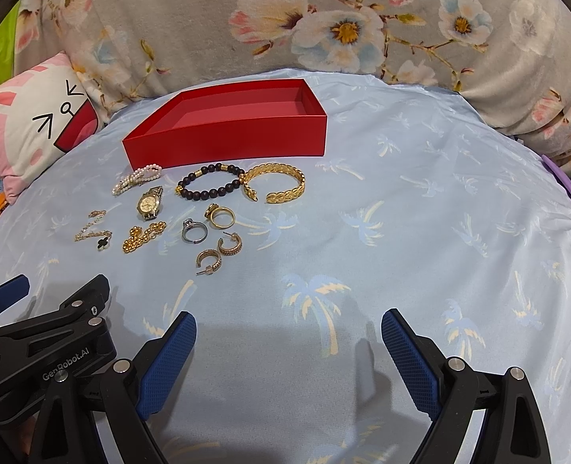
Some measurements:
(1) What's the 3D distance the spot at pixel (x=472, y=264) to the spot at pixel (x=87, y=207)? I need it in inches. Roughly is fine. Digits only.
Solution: 16
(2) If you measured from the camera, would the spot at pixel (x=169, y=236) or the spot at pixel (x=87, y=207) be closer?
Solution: spot at pixel (x=169, y=236)
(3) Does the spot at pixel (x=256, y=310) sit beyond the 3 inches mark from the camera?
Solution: yep
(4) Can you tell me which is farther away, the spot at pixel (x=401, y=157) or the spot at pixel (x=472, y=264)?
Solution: spot at pixel (x=401, y=157)
